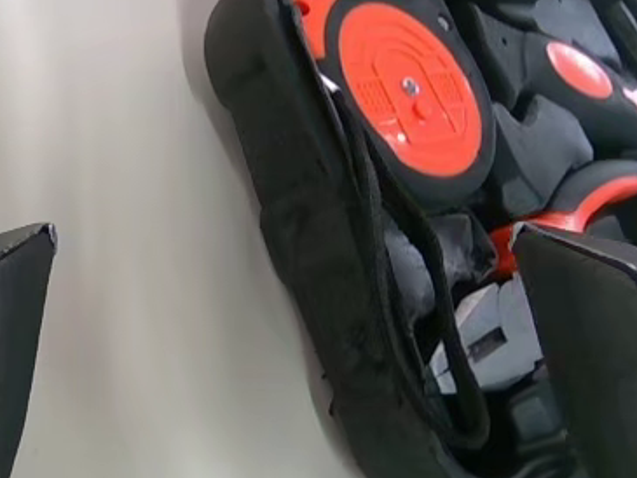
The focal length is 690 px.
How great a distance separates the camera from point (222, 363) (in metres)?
0.136

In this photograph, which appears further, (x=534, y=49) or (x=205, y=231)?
(x=534, y=49)

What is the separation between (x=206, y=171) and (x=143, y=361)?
0.153 feet

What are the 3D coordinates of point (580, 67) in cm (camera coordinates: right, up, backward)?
(8.6, 5.7, -23.8)

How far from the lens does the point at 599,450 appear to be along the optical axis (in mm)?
87

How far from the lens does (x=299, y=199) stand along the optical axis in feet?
0.468

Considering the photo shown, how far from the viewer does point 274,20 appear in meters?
0.141

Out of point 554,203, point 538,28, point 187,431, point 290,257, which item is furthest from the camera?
point 538,28

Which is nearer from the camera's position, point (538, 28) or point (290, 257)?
point (290, 257)

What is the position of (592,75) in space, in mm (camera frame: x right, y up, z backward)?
(92, 55, -243)

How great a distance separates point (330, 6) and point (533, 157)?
0.080 meters

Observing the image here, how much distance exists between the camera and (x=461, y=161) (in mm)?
166

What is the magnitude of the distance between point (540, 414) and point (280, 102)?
8.9 centimetres

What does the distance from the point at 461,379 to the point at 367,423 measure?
0.83 inches

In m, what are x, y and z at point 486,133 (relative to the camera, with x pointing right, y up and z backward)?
(0.042, 0.027, -0.179)

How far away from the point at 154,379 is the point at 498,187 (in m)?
0.110

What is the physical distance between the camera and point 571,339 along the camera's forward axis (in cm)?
9.2

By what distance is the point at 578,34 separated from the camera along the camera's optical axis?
26.7 centimetres

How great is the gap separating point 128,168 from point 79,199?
0.046ft

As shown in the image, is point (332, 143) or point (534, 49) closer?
point (332, 143)

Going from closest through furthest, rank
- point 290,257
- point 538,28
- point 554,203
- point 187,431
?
point 187,431 → point 290,257 → point 554,203 → point 538,28

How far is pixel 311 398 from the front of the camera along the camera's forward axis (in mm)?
148

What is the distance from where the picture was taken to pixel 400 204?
0.149 m
